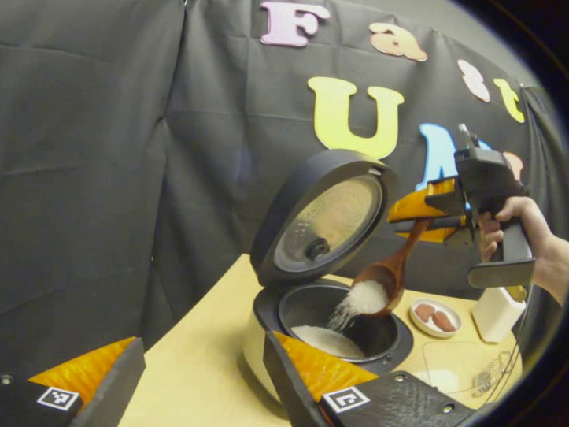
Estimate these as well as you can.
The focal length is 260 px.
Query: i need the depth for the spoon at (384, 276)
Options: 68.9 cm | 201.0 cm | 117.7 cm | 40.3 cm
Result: 40.3 cm
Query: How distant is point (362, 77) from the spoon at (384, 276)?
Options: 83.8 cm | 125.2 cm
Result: 83.8 cm
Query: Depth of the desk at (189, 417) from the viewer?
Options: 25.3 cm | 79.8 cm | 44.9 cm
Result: 25.3 cm
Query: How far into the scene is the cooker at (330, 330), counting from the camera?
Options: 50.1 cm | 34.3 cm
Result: 50.1 cm
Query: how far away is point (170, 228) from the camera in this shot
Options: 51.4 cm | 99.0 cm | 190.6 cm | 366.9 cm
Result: 99.0 cm
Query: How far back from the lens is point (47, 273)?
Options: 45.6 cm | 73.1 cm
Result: 45.6 cm
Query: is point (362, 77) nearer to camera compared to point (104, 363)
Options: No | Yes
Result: No
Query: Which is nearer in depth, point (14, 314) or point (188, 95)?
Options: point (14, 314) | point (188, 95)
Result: point (14, 314)
